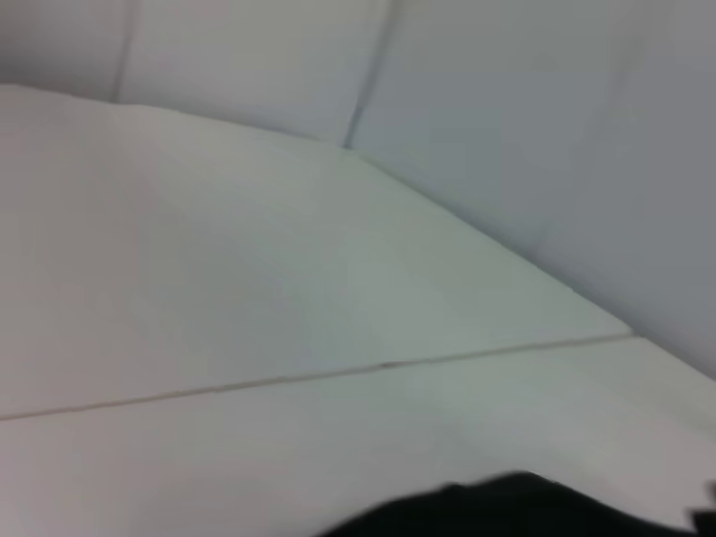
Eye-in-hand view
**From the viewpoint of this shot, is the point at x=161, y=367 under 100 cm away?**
yes

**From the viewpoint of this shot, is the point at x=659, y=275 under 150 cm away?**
yes

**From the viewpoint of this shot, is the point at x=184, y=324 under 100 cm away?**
yes

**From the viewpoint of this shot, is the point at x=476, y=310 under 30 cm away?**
no

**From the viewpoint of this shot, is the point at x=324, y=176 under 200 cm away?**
yes

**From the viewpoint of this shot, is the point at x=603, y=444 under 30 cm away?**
no

